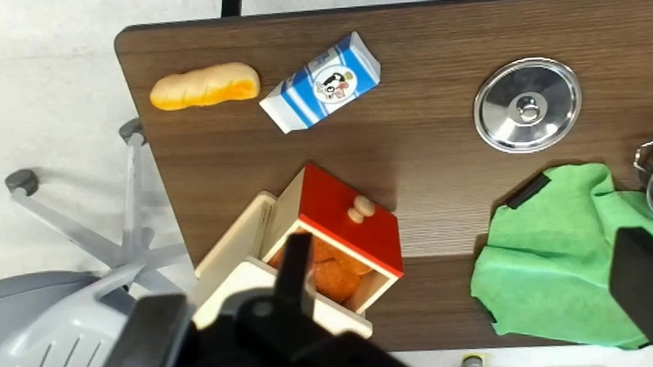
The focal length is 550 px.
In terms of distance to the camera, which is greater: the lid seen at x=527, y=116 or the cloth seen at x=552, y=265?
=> the cloth
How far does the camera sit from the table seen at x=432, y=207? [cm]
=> around 57.4 cm
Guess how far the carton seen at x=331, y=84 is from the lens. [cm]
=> around 46.6 cm
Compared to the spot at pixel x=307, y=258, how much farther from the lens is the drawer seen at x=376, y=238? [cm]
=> around 39.3 cm
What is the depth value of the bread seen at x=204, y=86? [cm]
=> around 49.9 cm
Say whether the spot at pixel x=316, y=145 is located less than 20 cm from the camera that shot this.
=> nope
